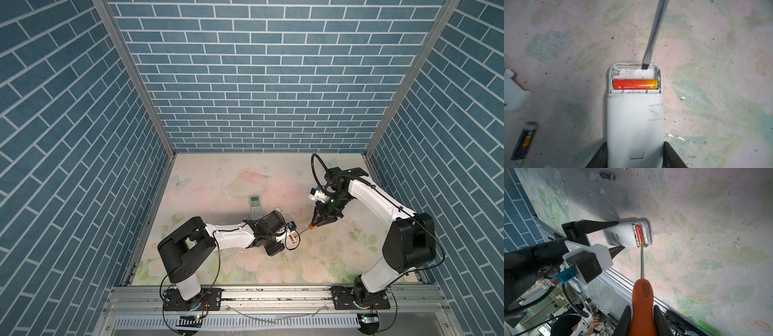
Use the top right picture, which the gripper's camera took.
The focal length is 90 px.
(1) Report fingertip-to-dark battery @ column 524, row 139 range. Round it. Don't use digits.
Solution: eleven centimetres
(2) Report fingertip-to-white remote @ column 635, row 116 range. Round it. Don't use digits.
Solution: three centimetres
